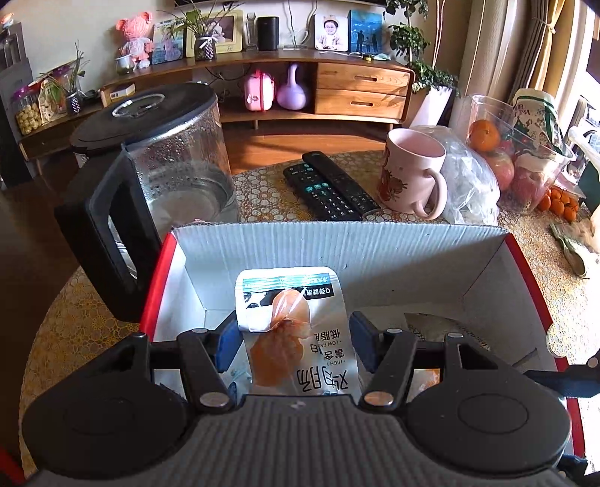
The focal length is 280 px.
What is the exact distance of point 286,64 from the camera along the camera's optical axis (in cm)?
124.9

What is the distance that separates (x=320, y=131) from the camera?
5.023 ft

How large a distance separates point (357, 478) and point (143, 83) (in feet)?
5.737

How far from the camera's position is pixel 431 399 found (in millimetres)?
54

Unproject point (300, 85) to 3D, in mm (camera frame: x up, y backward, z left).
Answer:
(859, -1296, -23)

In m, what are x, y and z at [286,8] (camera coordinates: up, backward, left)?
(1.374, -1.157, 0.056)

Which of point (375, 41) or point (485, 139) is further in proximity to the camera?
point (375, 41)

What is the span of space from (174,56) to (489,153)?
1.645m

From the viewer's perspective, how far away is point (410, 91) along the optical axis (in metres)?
1.250

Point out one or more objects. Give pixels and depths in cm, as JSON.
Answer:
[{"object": "chicken-sausage packet", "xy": [291, 322], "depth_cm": 14.5}, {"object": "red-edged cardboard box", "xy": [338, 244], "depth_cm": 20.2}]

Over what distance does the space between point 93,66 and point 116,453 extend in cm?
208.1

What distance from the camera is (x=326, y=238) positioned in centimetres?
19.8

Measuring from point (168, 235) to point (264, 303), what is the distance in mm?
89

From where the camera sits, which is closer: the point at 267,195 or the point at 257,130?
the point at 267,195

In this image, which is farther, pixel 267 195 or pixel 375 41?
pixel 375 41

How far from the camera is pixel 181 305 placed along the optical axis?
193 mm

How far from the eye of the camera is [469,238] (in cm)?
20.0

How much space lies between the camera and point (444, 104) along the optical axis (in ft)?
4.389
